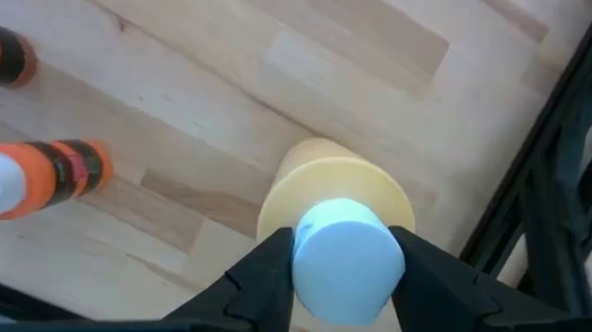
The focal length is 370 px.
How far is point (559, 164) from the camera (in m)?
0.223
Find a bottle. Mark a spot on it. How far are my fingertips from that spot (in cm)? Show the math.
Where the fingertips would meet: pixel (348, 246), depth ≈ 10.9 cm
Bottle: pixel (16, 178), depth ≈ 14.8 cm
Ahead = object depth − fingertip depth = 14.8 − 10.9 = 3.9 cm
Right of the fingertips ≈ -13.1 cm
Down from the fingertips ≈ -2.0 cm
Straight-line distance = √(ahead² + right² + down²) = √(3.9² + (-13.1)² + (-2.0)²) = 13.8 cm
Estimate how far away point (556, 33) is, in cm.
25.2
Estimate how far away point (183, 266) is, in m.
0.247
